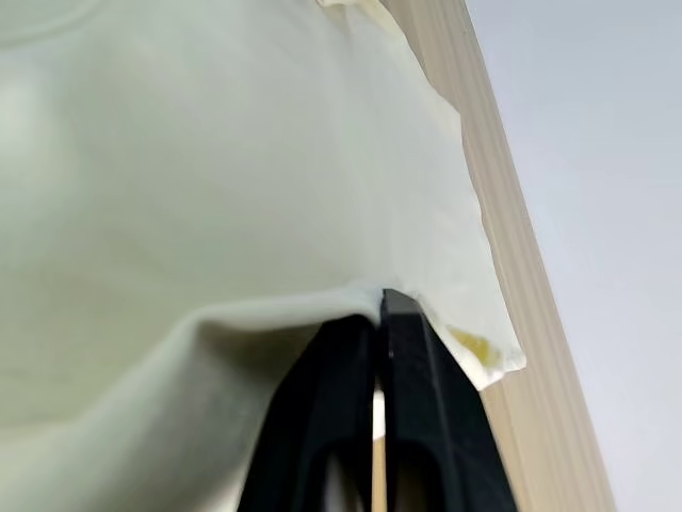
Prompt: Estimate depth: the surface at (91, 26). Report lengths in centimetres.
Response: 13.2cm

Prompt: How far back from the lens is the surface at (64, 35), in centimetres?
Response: 12.6cm

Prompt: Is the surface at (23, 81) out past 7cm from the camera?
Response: yes

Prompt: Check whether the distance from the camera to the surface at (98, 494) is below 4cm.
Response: no

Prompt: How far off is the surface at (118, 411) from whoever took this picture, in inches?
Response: 3.6in

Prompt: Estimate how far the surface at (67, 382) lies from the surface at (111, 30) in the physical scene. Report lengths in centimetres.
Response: 14.3cm

